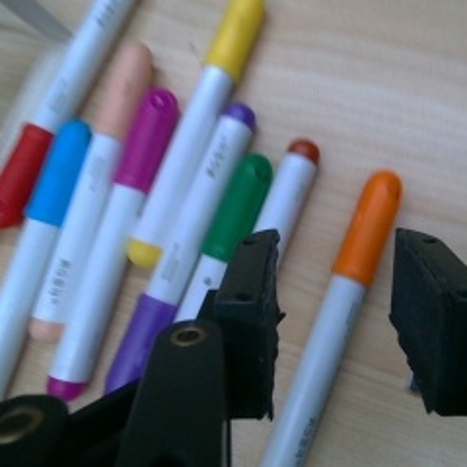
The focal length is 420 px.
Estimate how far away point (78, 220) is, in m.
0.175
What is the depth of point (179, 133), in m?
0.180
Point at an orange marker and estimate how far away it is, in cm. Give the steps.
Position in the image: (345, 283)
Endpoints: (318, 315), (352, 328)
Size in pixels = sqrt((352 - 318)**2 + (328 - 315)**2) = 36 px
True size ~ 1.4 cm
Distance from the camera = focal length * true size / size in pixels = 420 * 1.4 / 36 = 16.3 cm
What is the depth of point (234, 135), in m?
0.178
